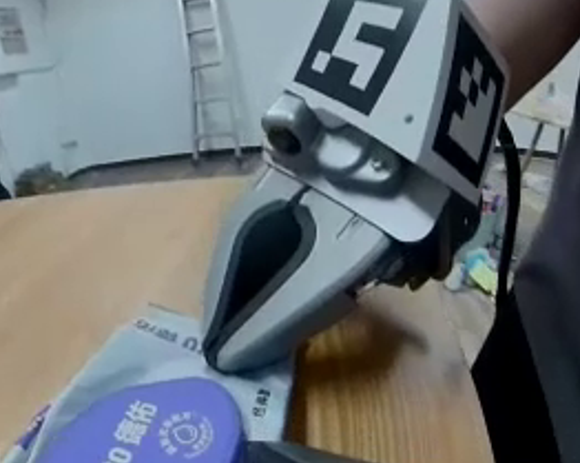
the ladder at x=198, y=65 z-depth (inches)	131.6
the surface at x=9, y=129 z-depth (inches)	100.3
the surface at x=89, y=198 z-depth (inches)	19.2
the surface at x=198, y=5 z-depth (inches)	125.9
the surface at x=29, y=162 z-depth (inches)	112.0
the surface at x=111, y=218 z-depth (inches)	15.9
